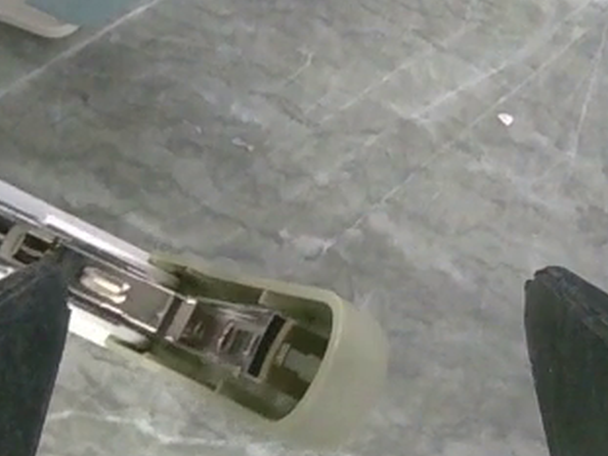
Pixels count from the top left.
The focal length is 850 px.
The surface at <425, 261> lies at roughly 283 millimeters from the camera.
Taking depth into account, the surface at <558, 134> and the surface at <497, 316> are 70 millimeters apart.
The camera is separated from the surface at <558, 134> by 302 millimeters.
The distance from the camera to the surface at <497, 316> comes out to 286 millimeters.
